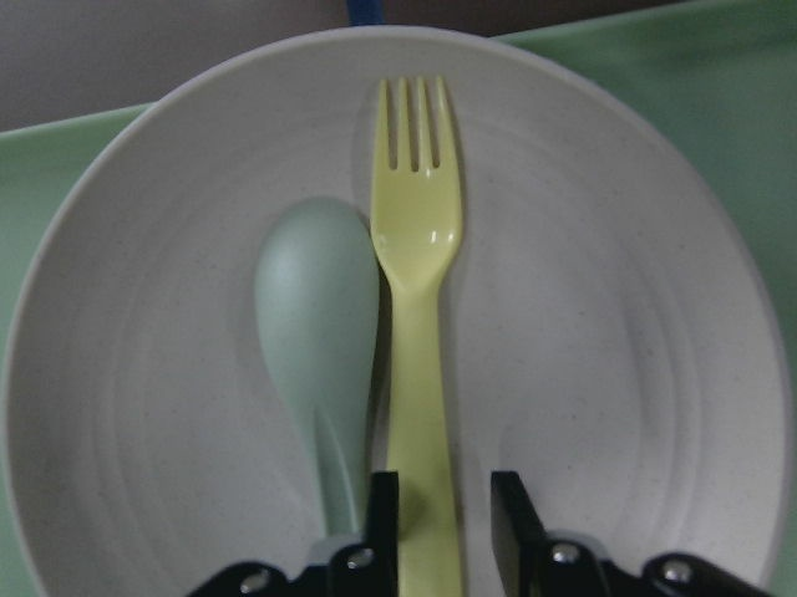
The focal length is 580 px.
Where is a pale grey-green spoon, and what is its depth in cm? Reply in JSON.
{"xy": [318, 312], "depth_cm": 15.8}
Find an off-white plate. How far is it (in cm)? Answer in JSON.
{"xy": [623, 312], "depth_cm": 15.9}
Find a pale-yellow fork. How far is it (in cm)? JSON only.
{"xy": [417, 238], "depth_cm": 16.4}
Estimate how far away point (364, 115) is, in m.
0.166
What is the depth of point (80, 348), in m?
0.168
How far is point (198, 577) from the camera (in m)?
0.173
